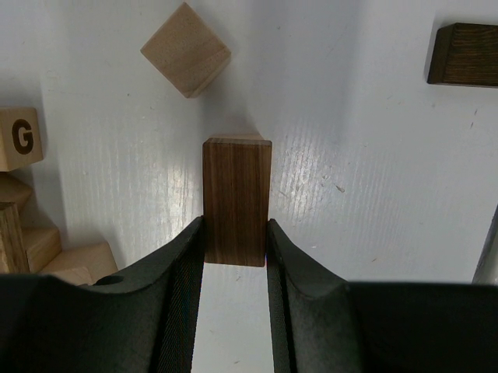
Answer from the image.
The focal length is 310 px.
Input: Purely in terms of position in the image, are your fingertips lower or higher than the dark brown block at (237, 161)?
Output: Lower.
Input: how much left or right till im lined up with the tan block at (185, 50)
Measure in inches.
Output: Left by 0.9 in.
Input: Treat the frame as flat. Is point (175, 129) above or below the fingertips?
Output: Above.
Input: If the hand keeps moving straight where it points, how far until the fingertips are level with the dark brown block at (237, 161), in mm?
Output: 14 mm.
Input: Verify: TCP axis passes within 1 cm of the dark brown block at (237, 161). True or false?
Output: False.
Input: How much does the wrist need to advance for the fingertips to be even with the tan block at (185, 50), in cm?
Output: 5.4 cm.
